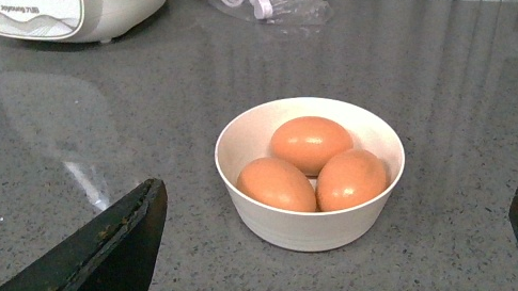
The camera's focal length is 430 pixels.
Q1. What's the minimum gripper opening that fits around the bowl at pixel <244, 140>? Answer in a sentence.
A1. It's about 114 millimetres across.

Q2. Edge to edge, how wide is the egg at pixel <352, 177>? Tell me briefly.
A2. Close to 43 millimetres.

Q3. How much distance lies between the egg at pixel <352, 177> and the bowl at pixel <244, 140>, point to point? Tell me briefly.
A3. Somewhere around 83 millimetres.

